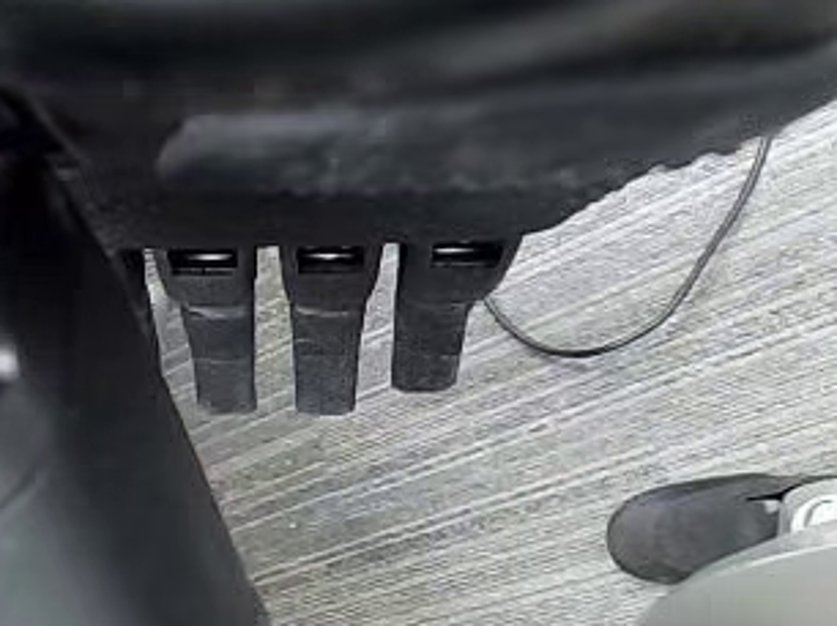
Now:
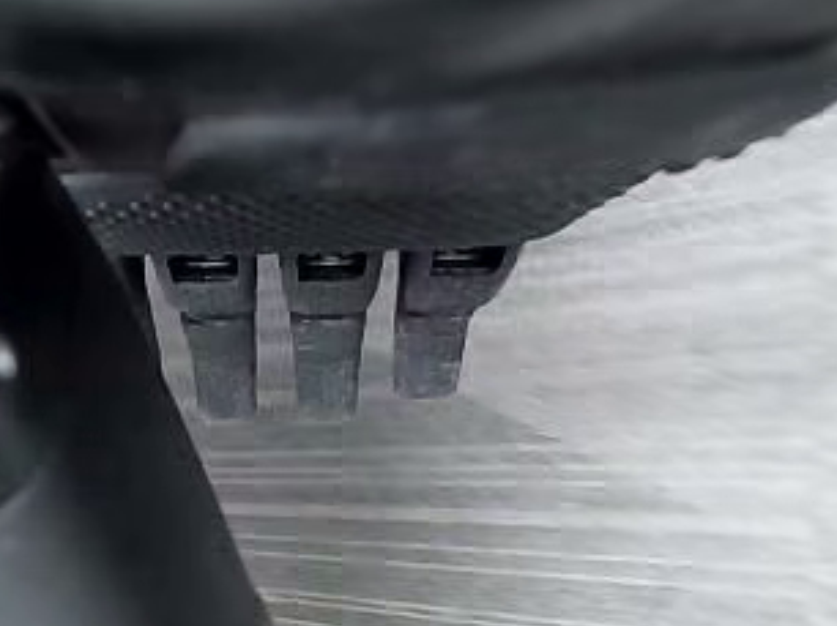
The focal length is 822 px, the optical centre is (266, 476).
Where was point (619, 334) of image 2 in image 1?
[521, 618]
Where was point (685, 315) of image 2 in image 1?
[578, 590]
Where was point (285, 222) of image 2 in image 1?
on the gripper
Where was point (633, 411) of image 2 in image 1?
out of view
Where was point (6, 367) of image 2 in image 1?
on the gripper
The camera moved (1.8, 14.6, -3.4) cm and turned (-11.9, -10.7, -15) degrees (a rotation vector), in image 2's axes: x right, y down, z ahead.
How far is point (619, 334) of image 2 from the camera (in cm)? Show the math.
Same point in image 1: (521, 618)
Lens distortion: small
With the camera's turn undone = (521, 618) rotated by (11.9, 10.7, 15) degrees = (665, 536)
Disparity in y = 536 - 334 = 202 px
Pixels from centre = 536 - 476 = 60 px
Depth = (focal length * move down - pixels from centre * move ahead) / disparity = (822 * 14.6 - 60 * (-3.4)) / 202 = (12001.2 - (-204)) / 202 = 12205.2 / 202 = 60.4 cm
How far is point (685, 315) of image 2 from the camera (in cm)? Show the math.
Same point in image 1: (578, 590)
Lens distortion: small
With the camera's turn undone = (578, 590) rotated by (11.9, 10.7, 15) degrees = (738, 526)
Disparity in y = 526 - 315 = 211 px
Pixels from centre = 526 - 476 = 50 px
Depth = (focal length * move down - pixels from centre * move ahead) / disparity = (822 * 14.6 - 50 * (-3.4)) / 211 = (12001.2 - (-170)) / 211 = 12171.2 / 211 = 57.7 cm
